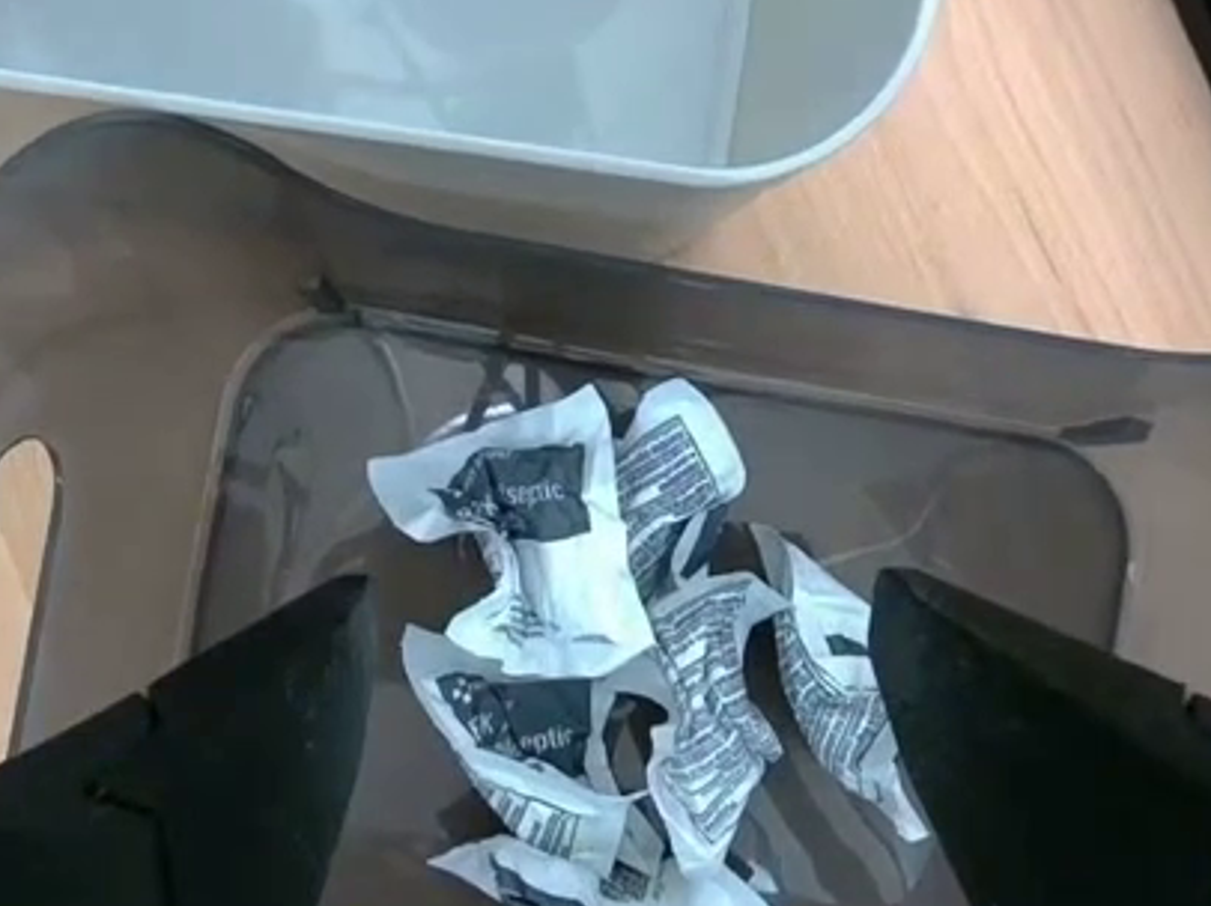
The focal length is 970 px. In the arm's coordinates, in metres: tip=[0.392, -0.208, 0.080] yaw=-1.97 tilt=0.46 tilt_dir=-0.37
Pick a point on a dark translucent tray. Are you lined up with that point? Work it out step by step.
Dark translucent tray: at (213, 329)
Going straight down, the gripper lands at: (592, 585)
Gap right in the image ≈ -0.072 m
Gap up in the image ≈ 0.048 m
Image right, in the arm's axes = (cos(yaw), sin(yaw)) = (cos(-1.97), sin(-1.97)) = (-0.389, -0.921)
Image up, in the arm's axes = (-sin(yaw), cos(yaw)) = (0.921, -0.389)
Move = gap right · image right + gap up · image up = -0.072 · (-0.389, -0.921) + 0.048 · (0.921, -0.389) = (0.072, 0.048) m
Target = tip + move = (0.392, -0.208) + (0.072, 0.048) = (0.464, -0.160) m
Distance to move = √(0.072² + 0.048²) = 0.087 m
Lined up (within 0.02 m)? 0.087 ≥ 0.02, so no
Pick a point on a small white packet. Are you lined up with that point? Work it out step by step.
Small white packet: at (511, 484)
Going straight down, the gripper lands at: (592, 585)
Gap right in the image ≈ -0.014 m
Gap up in the image ≈ 0.017 m
Image right, in the arm's axes = (cos(yaw), sin(yaw)) = (cos(-1.97), sin(-1.97)) = (-0.389, -0.921)
Image up, in the arm's axes = (-sin(yaw), cos(yaw)) = (0.921, -0.389)
Move = gap right · image right + gap up · image up = -0.014 · (-0.389, -0.921) + 0.017 · (0.921, -0.389) = (0.021, 0.006) m
Target = tip + move = (0.392, -0.208) + (0.021, 0.006) = (0.413, -0.202) m
Distance to move = √(0.021² + 0.006²) = 0.022 m
Lined up (within 0.02 m)? 0.022 ≥ 0.02, so no
